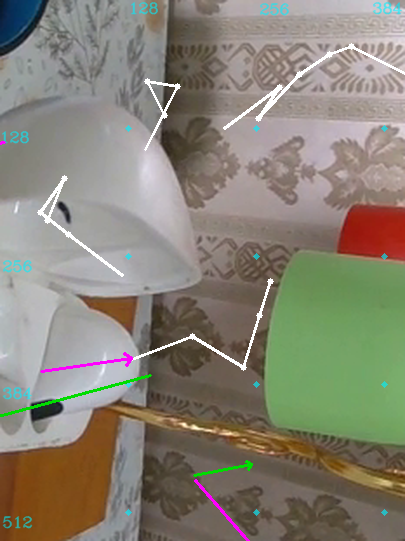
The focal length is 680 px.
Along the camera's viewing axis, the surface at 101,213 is 2.7 inches out.
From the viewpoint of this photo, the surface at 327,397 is 11.0 inches away.
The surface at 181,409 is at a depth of 23.0 inches.
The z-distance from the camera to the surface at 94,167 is 2.5 inches.
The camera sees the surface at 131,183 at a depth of 2.7 inches.
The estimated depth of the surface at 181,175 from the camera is 21.8 inches.
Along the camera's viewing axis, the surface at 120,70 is 18.5 inches out.
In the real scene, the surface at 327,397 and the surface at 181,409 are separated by 12.6 inches, point to point.
